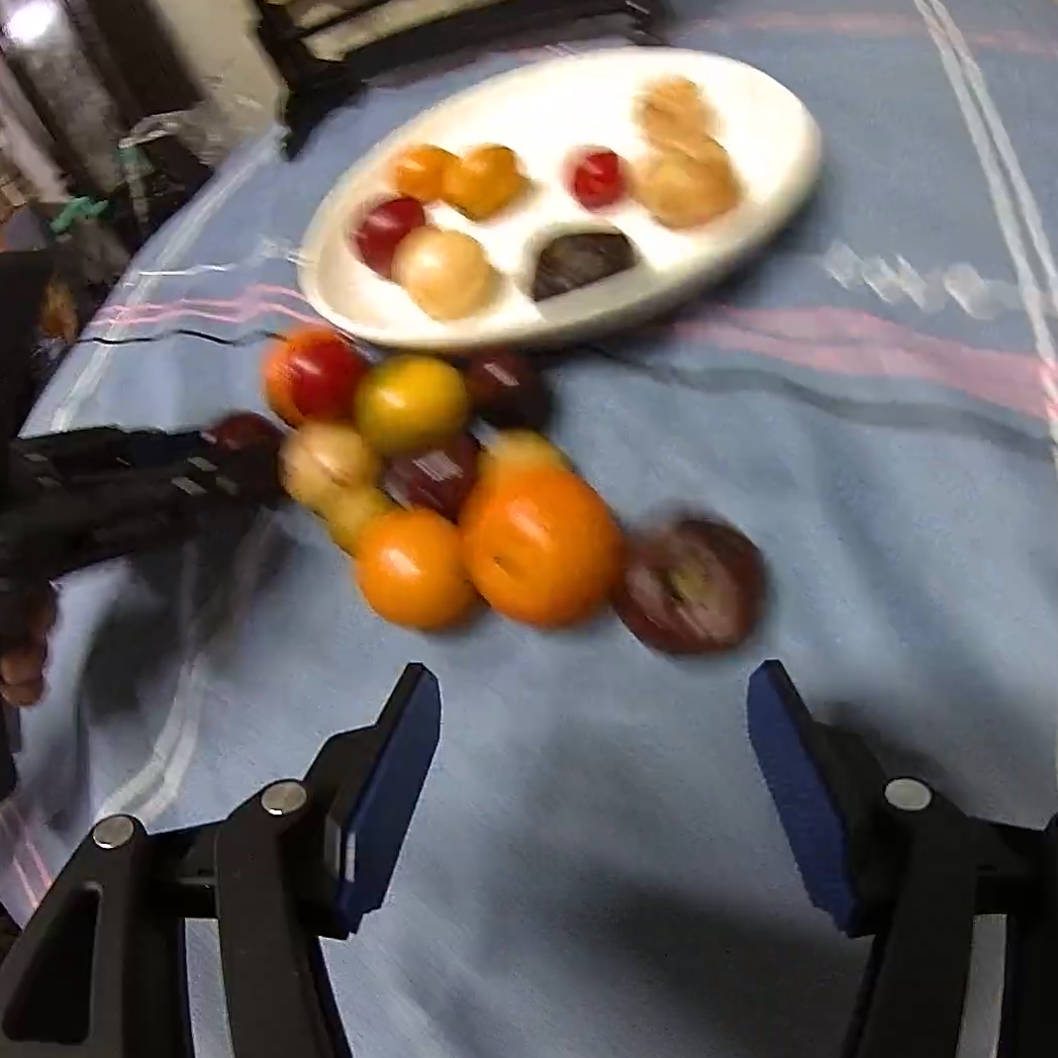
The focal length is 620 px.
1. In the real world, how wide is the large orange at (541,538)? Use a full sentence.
The real width of the large orange at (541,538) is roughly 4.5cm.
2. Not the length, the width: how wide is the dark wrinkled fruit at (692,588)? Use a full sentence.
The width across the dark wrinkled fruit at (692,588) works out to 3.9cm.
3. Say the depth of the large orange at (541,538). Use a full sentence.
The distance between the lens and the large orange at (541,538) is 16.2cm.
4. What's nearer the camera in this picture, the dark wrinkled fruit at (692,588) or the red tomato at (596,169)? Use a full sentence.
The dark wrinkled fruit at (692,588) and the red tomato at (596,169) differ in depth, and the closer of them is the dark wrinkled fruit.
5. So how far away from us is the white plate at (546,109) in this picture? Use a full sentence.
The white plate at (546,109) is at a depth of 32.5cm.
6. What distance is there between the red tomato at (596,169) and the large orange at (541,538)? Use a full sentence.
The vector from the red tomato at (596,169) to the large orange at (541,538) has a length of 18.6cm.
